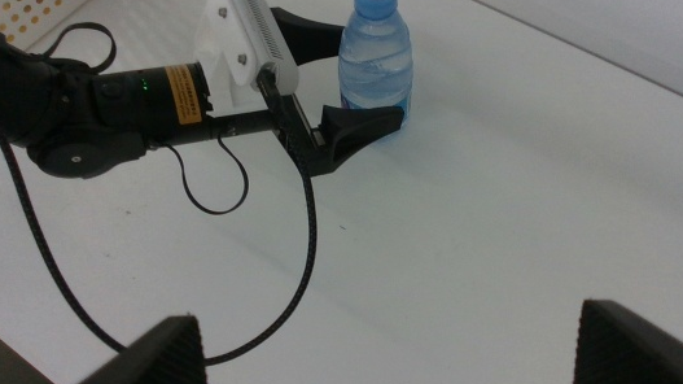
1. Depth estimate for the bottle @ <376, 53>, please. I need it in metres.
Approximately 0.475 metres.
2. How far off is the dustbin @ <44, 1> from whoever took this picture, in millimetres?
Approximately 629 millimetres.
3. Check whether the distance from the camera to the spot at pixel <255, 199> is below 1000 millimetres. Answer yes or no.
Yes.
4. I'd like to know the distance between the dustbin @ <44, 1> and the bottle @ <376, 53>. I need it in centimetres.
Approximately 38.0 centimetres.
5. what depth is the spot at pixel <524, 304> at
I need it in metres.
Approximately 0.484 metres.
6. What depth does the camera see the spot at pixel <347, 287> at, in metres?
Approximately 0.496 metres.
